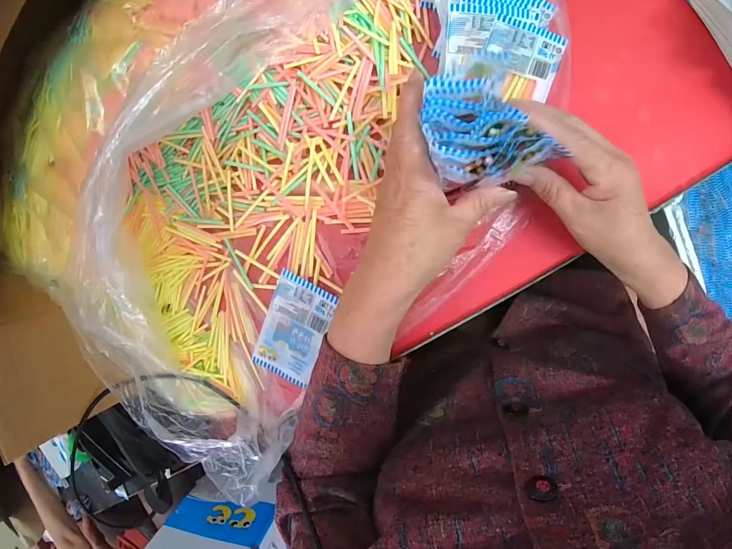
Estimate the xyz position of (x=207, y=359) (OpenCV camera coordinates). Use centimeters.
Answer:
(-17.8, 8.8, 36.7)

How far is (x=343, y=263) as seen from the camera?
32.2 cm

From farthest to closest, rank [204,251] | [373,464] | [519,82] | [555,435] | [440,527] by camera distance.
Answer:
[204,251], [373,464], [519,82], [555,435], [440,527]

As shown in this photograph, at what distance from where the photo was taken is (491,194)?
0.245m

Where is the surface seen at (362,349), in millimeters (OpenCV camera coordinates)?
(-3, 54, 258)

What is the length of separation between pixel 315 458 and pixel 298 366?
9.9 cm

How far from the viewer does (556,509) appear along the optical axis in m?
0.151

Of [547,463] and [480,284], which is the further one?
[480,284]

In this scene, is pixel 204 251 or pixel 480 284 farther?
pixel 204 251

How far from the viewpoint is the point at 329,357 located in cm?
26.8

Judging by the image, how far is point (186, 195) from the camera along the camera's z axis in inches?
13.70

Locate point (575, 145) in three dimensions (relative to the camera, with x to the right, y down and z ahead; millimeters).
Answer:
(121, -80, 182)

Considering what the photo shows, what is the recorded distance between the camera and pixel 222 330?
0.363m

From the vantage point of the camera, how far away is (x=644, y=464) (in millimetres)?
150

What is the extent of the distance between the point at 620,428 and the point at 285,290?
0.982 feet

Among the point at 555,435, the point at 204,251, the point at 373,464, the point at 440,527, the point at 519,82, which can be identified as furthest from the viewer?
the point at 204,251

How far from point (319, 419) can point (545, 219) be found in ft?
0.813

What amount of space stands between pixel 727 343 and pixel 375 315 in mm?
295

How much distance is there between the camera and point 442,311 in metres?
0.303

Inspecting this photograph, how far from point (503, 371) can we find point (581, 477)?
12.9cm

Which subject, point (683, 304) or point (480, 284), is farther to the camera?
point (480, 284)

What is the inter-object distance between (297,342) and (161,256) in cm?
18.5

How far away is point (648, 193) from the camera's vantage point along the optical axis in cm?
24.4
